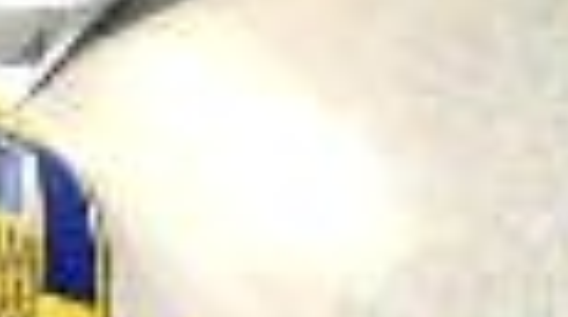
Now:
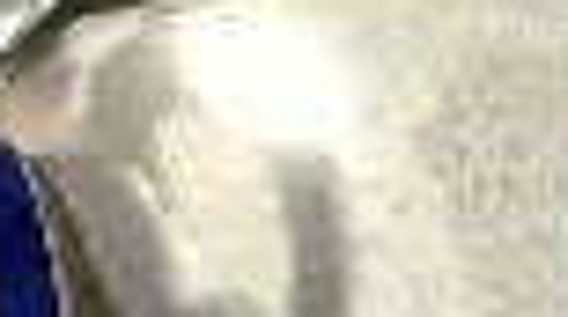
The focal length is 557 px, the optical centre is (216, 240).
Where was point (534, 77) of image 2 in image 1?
[246, 10]
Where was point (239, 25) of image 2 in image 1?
[157, 24]
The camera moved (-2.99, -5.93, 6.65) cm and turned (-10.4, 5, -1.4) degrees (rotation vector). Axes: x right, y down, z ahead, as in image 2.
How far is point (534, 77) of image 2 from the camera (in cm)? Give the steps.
Match in image 1: (246, 10)
Lens distortion: too large to triangulate
Depth by eye ≈ 4.4 cm
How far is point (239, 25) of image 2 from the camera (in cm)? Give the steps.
Match in image 1: (157, 24)
Lens distortion: too large to triangulate
Depth by eye ≈ 6.6 cm
